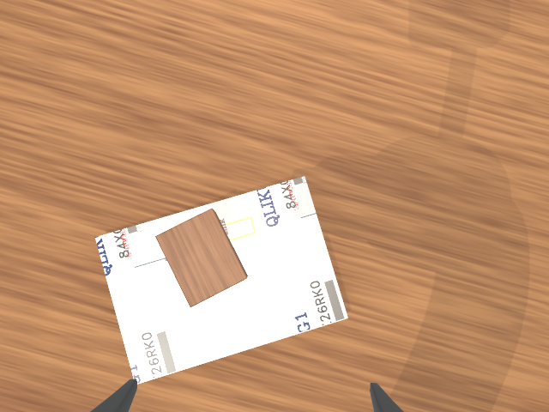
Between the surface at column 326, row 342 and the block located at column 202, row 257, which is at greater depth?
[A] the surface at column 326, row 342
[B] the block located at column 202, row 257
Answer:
[A] the surface at column 326, row 342
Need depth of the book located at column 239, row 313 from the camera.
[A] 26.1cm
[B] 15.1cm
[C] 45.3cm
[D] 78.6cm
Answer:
[C] 45.3cm
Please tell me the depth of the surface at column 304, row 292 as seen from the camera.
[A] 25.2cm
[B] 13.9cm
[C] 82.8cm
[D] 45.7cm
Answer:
[D] 45.7cm
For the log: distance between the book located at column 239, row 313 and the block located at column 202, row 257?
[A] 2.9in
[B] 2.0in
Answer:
[A] 2.9in
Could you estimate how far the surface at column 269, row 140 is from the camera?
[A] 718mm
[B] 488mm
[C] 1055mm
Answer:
[B] 488mm
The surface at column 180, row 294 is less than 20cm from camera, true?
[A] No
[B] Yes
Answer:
[A] No
